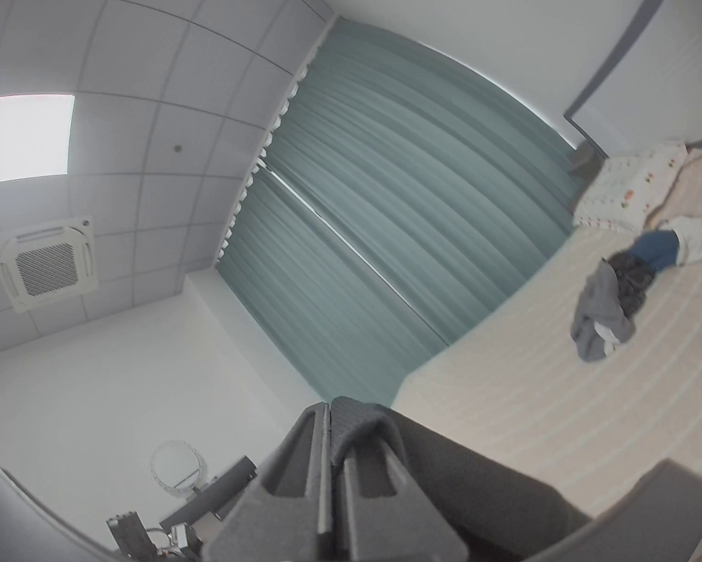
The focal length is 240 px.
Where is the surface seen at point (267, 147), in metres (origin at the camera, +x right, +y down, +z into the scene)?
(-0.859, -1.406, 2.238)

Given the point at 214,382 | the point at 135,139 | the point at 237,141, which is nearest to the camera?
the point at 135,139

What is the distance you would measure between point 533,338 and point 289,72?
8.807ft

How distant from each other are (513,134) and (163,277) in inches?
145.05

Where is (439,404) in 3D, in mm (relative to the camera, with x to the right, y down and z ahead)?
(417, 566, 1022)

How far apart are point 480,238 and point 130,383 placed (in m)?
3.477

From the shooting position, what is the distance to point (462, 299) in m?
1.777

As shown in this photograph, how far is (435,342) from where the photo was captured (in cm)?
194.1

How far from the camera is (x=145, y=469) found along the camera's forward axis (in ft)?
4.467

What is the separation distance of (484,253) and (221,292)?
9.687 ft

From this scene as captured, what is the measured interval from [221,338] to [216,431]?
1.069 metres

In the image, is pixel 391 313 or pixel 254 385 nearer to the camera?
pixel 391 313

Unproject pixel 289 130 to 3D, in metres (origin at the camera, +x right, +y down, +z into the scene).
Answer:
(-0.582, -1.484, 2.076)

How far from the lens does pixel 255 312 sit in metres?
2.885

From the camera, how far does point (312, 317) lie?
2467mm

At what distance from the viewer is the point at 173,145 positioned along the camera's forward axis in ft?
4.849

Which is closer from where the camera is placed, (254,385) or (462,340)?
(462,340)

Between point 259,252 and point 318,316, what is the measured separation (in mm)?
1015

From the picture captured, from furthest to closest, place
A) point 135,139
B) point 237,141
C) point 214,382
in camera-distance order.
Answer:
point 214,382 → point 237,141 → point 135,139

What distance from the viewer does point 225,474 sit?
156.2 centimetres

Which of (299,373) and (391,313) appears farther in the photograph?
(299,373)

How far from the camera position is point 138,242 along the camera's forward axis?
1809 mm

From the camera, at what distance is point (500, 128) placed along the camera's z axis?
136.7cm
